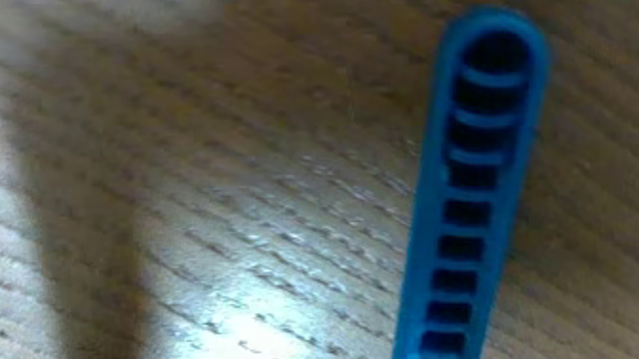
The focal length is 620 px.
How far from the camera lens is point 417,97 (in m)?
0.074

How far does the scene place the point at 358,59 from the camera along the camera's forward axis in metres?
0.072

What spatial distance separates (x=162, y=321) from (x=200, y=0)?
1.71 inches

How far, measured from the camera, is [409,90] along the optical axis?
73 millimetres

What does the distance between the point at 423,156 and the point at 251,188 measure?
0.074ft

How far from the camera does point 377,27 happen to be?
0.071 metres

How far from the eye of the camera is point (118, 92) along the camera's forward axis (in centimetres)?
7.5

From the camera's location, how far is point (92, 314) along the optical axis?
8.6 centimetres

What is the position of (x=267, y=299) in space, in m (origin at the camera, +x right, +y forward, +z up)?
(-0.007, 0.084, -0.016)

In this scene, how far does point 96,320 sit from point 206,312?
16 millimetres

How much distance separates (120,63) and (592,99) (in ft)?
0.182

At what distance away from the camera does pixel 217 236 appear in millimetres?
81

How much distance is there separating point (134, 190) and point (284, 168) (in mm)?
19

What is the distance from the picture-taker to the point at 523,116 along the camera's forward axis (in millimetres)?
64

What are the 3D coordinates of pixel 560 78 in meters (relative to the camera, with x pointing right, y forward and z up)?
(0.028, 0.072, 0.012)

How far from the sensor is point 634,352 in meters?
0.085

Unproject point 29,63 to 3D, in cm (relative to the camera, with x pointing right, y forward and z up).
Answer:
(-3.4, 7.4, 1.3)

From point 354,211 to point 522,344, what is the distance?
0.032 m
